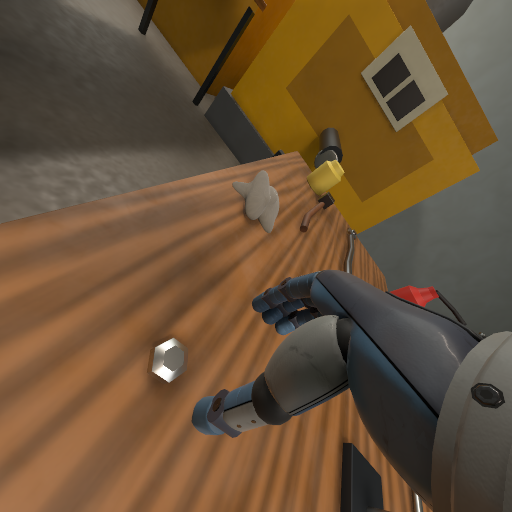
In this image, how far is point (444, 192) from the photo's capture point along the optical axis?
3.18m

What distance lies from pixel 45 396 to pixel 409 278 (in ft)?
16.01

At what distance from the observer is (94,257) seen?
0.22 metres

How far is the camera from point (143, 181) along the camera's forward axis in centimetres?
129.4

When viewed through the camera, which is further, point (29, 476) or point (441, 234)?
point (441, 234)

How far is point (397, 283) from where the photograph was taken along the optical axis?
4.08 meters

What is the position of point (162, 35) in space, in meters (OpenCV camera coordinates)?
(-1.089, -2.567, 2.436)

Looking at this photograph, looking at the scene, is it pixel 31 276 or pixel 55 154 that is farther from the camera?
pixel 55 154

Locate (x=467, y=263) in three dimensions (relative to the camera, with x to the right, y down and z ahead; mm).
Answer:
(3521, 125, 3484)

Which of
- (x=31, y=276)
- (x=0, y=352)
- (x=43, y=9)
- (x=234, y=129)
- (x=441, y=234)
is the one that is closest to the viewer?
(x=0, y=352)

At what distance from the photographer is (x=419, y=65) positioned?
1.54m

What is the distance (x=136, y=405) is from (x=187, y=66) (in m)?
3.40

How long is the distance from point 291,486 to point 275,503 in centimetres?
3.1

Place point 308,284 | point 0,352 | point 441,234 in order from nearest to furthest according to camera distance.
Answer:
point 308,284 < point 0,352 < point 441,234

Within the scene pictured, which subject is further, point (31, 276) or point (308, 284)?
point (31, 276)

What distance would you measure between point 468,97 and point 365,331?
2.50 metres

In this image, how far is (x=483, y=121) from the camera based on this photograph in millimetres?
1609

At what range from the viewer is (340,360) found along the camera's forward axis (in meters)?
0.07

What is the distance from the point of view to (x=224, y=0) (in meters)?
2.09

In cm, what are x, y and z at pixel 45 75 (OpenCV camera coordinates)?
(-115.6, -99.1, 114.9)

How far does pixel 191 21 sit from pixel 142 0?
67.2 cm

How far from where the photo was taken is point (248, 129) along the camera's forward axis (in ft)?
7.09

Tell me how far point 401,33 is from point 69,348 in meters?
2.47
